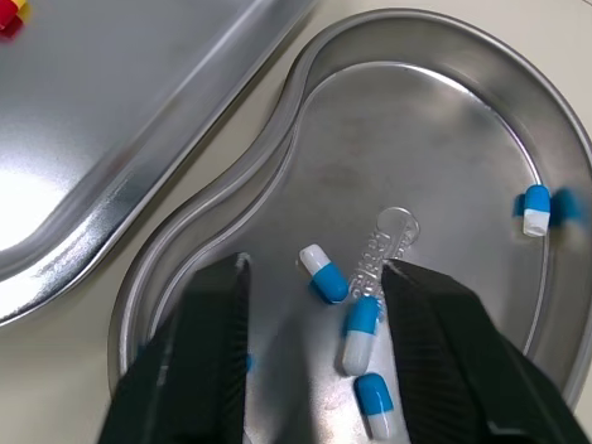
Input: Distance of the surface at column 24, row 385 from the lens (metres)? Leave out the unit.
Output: 0.125
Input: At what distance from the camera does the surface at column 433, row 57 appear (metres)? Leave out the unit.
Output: 0.193
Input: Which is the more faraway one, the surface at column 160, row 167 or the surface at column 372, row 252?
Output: surface at column 372, row 252
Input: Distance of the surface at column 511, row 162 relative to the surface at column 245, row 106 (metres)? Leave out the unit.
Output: 0.102
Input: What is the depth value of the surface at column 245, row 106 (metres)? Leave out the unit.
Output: 0.173
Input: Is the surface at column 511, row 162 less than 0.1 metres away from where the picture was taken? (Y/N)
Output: N
